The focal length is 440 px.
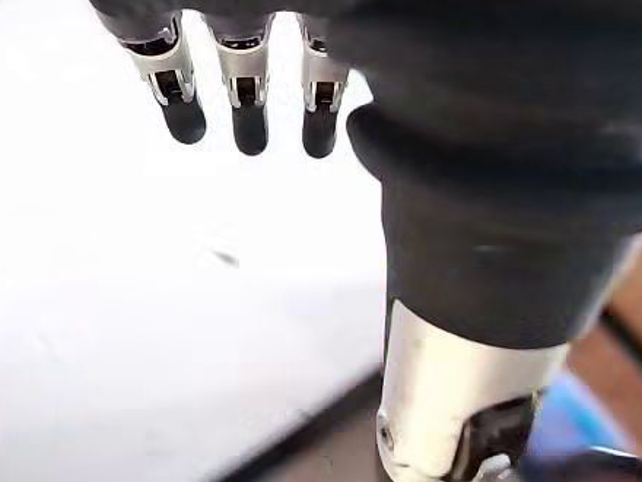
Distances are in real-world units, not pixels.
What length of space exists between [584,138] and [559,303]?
2.7 cm

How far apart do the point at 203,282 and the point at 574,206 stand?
72.0 cm

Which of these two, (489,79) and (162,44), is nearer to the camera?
(489,79)

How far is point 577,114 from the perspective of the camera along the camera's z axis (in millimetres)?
56

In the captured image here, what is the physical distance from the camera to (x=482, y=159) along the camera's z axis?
6.4cm

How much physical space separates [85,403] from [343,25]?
671mm

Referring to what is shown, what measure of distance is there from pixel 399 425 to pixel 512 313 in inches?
1.45

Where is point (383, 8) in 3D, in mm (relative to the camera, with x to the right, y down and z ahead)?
(8, -31, 60)

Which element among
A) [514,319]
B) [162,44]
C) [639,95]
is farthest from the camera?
[162,44]

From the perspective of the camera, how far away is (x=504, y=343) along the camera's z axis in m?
0.08

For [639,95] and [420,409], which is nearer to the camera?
[639,95]

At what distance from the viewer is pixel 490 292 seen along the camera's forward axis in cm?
7.2

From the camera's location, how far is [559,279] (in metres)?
0.07

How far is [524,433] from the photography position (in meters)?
0.09

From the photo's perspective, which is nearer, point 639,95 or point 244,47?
point 639,95

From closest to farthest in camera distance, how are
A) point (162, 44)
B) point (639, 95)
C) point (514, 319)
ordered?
1. point (639, 95)
2. point (514, 319)
3. point (162, 44)

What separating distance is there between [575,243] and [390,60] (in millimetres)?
37

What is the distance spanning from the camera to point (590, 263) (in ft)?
0.23

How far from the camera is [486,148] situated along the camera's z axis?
6.3cm

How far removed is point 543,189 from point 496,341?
0.094ft

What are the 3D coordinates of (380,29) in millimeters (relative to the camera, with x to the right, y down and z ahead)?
(8, -28, 60)

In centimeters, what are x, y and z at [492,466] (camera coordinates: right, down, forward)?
(3.4, 4.5, 8.8)

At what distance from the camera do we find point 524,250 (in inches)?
2.67
